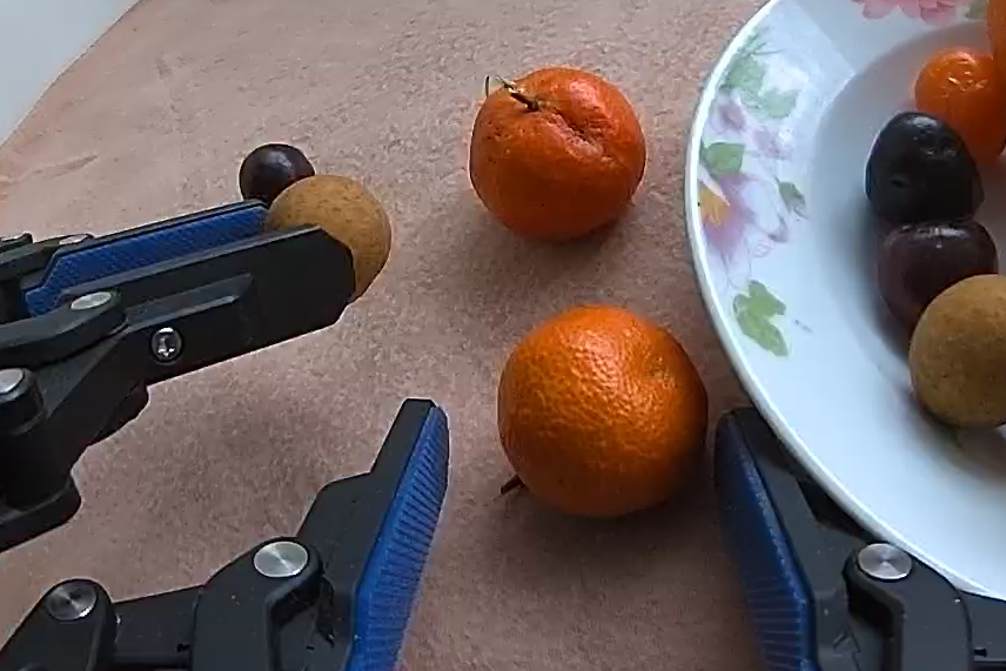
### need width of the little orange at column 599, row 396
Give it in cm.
3.5 cm

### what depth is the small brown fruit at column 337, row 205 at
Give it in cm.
13.5 cm

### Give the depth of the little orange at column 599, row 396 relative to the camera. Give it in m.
0.111 m

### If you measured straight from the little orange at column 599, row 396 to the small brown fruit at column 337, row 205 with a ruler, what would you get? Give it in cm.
6.3 cm

